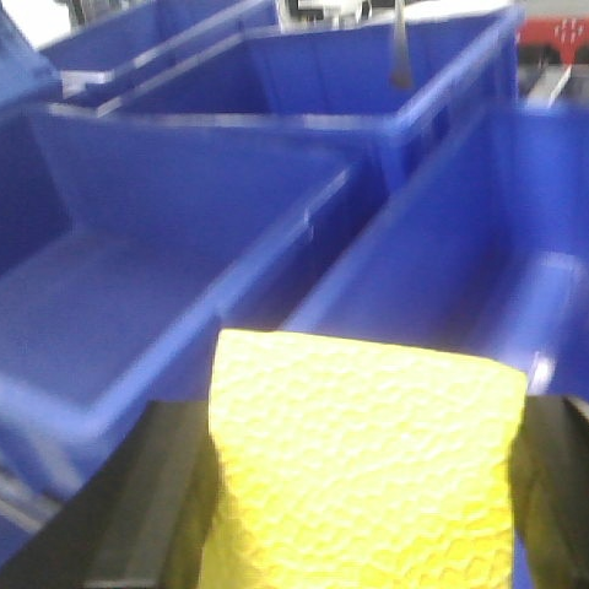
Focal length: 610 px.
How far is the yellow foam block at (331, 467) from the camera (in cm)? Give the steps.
Actual span ~ 5.5 cm
Opposite edges: (197, 458), (509, 481)
Apparent span = sqrt((509 - 197)**2 + (481 - 458)**2) = 313 px
Distance = focal length * actual span / apparent span = 610 * 5.5 / 313 = 10.7 cm
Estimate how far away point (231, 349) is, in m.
0.12
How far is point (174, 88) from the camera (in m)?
0.88
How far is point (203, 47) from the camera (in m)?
1.03
